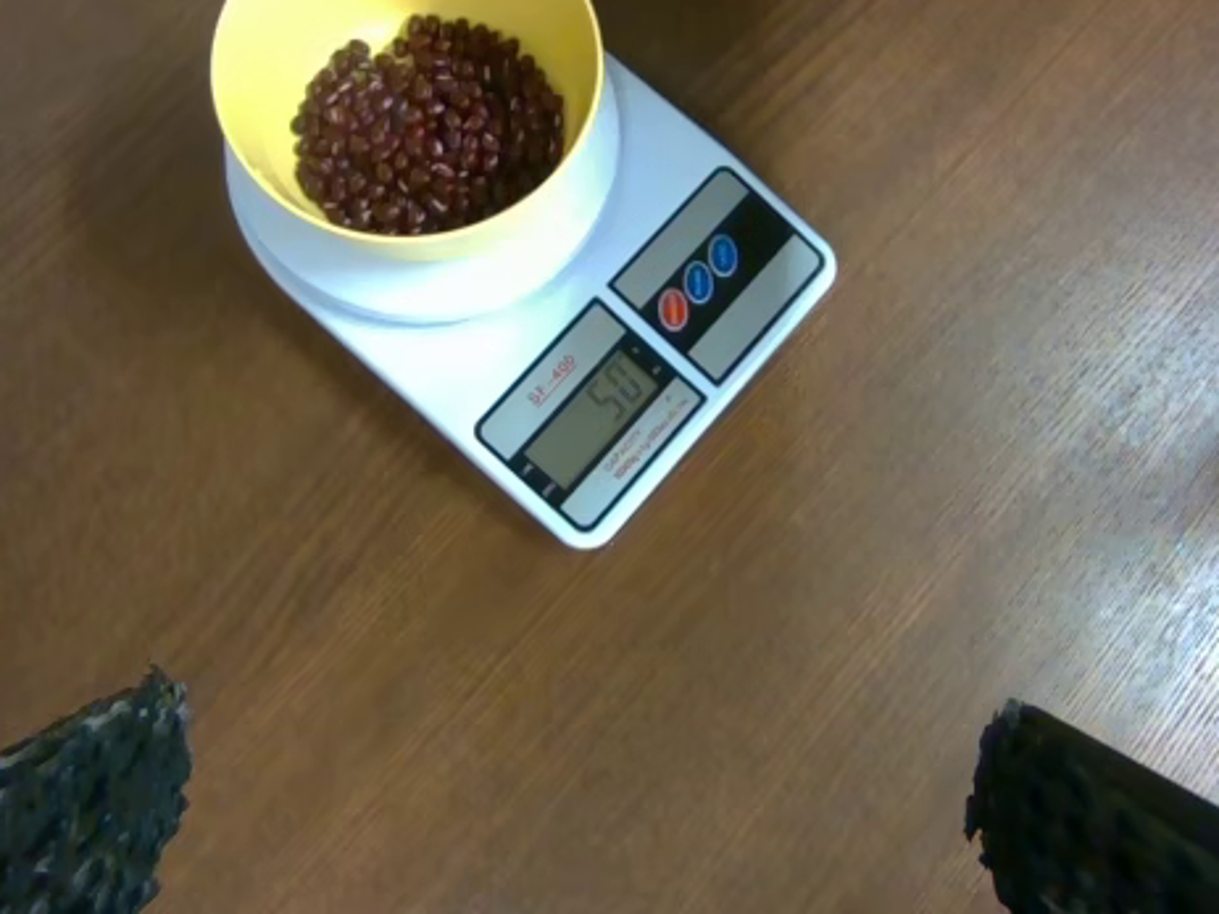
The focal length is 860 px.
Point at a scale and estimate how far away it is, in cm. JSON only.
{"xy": [570, 346], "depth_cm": 31.0}
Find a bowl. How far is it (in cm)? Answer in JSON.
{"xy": [298, 9], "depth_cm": 28.3}
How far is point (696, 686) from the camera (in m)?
0.310
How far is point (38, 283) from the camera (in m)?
0.329
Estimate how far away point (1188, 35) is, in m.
0.375
